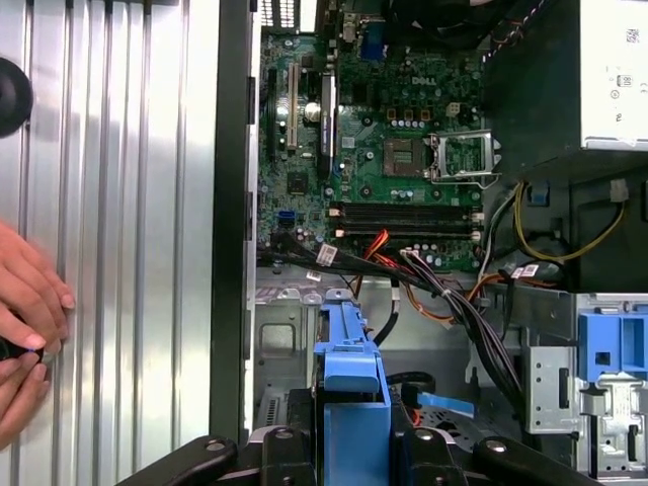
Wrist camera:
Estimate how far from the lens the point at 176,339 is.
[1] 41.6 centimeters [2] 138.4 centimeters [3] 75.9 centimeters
1
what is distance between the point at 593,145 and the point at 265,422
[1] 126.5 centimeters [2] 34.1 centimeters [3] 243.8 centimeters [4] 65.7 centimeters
2
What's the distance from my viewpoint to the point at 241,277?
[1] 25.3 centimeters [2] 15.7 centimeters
1
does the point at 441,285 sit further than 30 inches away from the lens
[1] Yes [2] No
2
